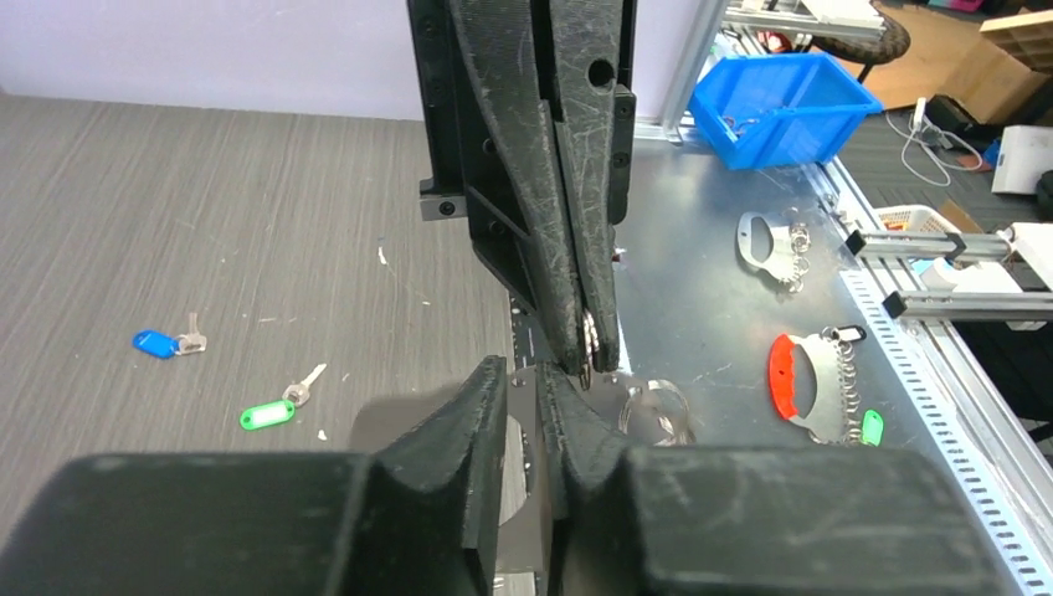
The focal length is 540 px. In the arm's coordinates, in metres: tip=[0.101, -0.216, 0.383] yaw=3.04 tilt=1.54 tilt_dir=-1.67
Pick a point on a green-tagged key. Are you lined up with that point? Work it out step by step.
Green-tagged key: at (268, 415)
Going straight down, the gripper lands: below the picture
Gap right in the picture ≈ -0.205 m
Gap up in the picture ≈ 0.152 m
Picture right, in the arm's axes = (cos(yaw), sin(yaw)) = (cos(3.04), sin(3.04)) = (-0.995, 0.101)
Picture up, in the arm's axes = (-sin(yaw), cos(yaw)) = (-0.101, -0.995)
Move = gap right × picture right + gap up × picture up = -0.205 × (-0.995, 0.101) + 0.152 × (-0.101, -0.995) = (0.189, -0.172) m
Goal = tip + move = (0.101, -0.216) + (0.189, -0.172) = (0.290, -0.388) m
Length of the move = √(0.189² + (-0.172)²) = 0.256 m
Lined up (within 0.02 m)? 0.256 ≥ 0.02, so no
